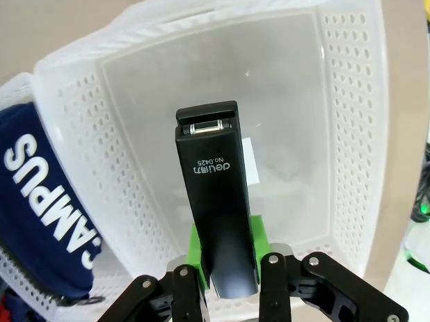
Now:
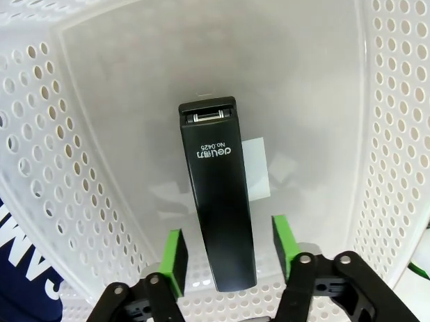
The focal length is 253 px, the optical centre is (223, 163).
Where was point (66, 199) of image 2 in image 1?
[111, 181]
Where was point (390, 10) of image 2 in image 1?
[337, 37]
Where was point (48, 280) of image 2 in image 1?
[85, 252]
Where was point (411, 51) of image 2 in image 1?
[352, 67]
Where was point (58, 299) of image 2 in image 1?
[91, 269]
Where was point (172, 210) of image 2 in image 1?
[185, 194]
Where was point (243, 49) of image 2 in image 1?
[231, 76]
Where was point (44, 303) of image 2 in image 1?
[79, 272]
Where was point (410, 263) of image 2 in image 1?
[411, 258]
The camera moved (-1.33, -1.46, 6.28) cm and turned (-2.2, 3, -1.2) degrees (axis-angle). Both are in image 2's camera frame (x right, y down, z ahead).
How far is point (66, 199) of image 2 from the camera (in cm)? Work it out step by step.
Same point in image 1: (111, 181)
Lens distortion: too large to triangulate
Depth by eye ≈ 11.6 cm
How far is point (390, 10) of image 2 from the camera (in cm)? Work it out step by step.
Same point in image 1: (337, 37)
Lens distortion: too large to triangulate
Depth by eye ≈ 9.9 cm
